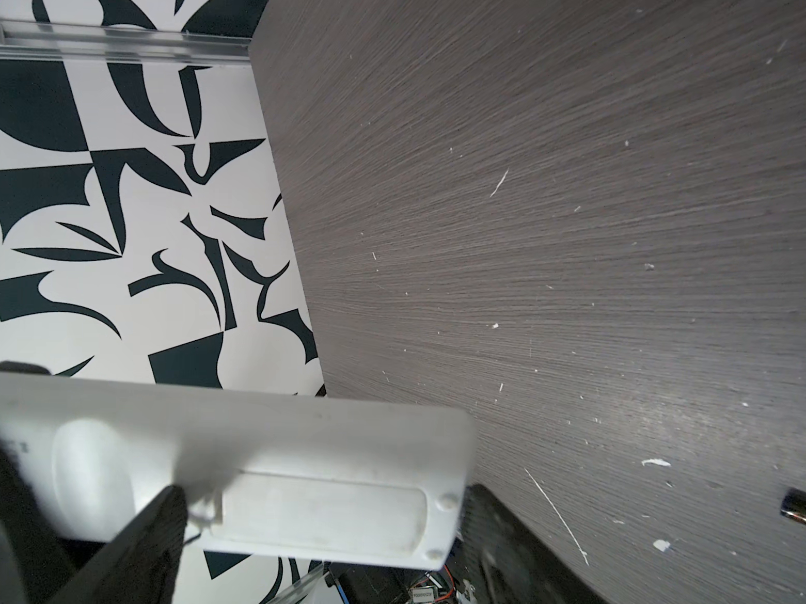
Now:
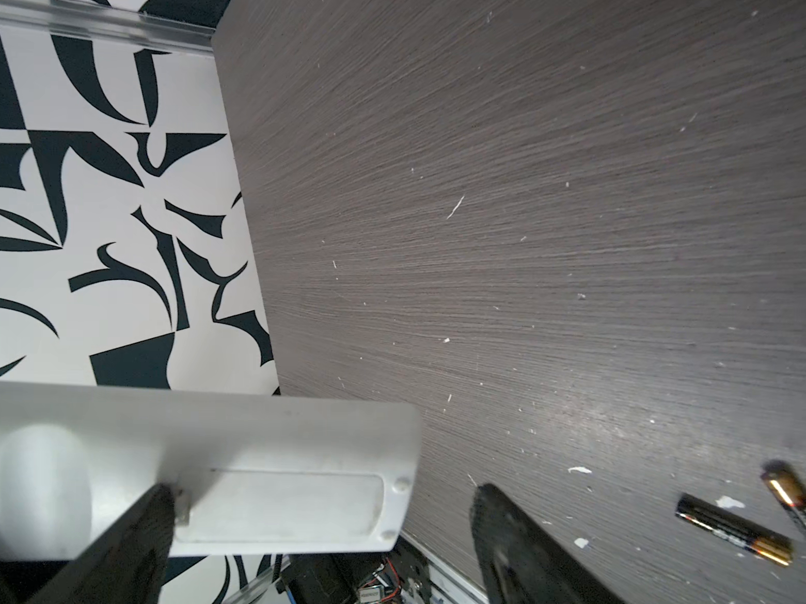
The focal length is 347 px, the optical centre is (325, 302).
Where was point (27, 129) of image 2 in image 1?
[90, 150]
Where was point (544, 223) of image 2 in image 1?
[601, 190]
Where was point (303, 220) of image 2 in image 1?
[341, 214]
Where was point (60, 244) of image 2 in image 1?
[119, 253]
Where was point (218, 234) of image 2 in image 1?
[260, 235]
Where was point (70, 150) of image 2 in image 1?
[126, 166]
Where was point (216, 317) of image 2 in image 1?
[261, 317]
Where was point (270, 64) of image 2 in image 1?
[304, 64]
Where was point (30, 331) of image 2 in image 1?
[97, 333]
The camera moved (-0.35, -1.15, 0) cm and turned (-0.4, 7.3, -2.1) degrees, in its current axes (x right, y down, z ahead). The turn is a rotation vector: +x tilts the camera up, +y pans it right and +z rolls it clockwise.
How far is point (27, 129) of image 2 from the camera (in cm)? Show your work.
In image 1: (90, 150)
Lens distortion: small, but non-square pixels can throw off triangulation
Estimated depth ≈ 50.9 cm
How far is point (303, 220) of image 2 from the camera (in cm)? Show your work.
In image 1: (341, 214)
Lens distortion: small
With the camera's turn undone = (341, 214) rotated by (0.4, -7.3, 2.1) degrees = (300, 211)
Disparity in y = 211 − 220 = -9 px, too small to triangulate
Estimated depth ≈ 49.2 cm
